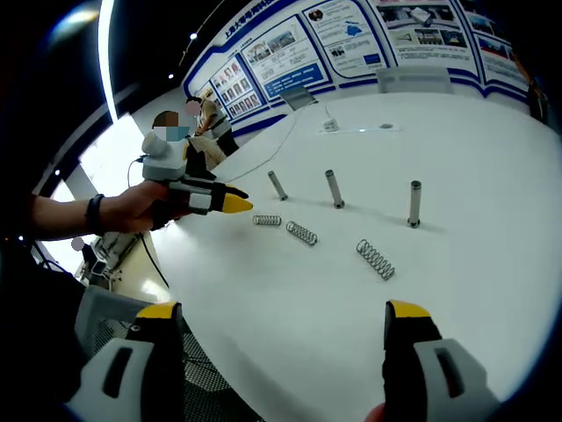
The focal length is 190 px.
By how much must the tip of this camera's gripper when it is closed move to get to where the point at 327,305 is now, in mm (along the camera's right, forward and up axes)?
(38, 41, -25)

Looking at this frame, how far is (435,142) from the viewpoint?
0.880 feet

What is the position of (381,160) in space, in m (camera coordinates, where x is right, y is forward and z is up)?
(0.182, 0.302, 0.108)

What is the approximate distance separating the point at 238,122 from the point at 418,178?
3.83 meters

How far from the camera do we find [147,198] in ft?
0.67

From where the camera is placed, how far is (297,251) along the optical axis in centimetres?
23.6

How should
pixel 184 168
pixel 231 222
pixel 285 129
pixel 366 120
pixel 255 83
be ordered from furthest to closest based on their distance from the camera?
1. pixel 255 83
2. pixel 285 129
3. pixel 366 120
4. pixel 231 222
5. pixel 184 168

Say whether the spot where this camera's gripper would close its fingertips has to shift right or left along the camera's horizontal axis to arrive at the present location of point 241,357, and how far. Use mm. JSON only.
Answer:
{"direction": "left", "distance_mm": 51}

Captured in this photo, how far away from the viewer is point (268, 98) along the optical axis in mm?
2493

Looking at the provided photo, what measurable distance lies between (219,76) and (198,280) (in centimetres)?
375.7

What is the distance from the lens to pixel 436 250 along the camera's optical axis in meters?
0.15

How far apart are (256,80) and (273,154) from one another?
265.0 centimetres

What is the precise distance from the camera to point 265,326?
0.17m

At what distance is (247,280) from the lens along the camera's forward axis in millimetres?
234

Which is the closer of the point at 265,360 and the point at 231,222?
the point at 265,360

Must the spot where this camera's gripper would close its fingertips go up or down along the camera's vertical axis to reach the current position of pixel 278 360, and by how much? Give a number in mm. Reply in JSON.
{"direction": "down", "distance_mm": 76}

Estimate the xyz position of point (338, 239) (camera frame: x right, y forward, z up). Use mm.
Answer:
(67, 222, -27)

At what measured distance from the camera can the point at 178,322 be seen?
8.3cm

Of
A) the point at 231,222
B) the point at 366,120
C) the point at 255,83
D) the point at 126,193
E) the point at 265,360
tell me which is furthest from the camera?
the point at 255,83

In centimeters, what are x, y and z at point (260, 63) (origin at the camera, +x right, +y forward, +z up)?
(-35.5, 200.8, 226.6)

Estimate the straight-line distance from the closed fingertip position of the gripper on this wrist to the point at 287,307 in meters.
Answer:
0.07

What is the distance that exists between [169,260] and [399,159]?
532 mm

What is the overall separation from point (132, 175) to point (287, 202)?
4.57 metres

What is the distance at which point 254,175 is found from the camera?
0.50m

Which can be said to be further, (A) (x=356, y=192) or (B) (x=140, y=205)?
(A) (x=356, y=192)

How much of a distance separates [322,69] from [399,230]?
7.780 feet

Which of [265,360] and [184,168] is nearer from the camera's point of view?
[265,360]
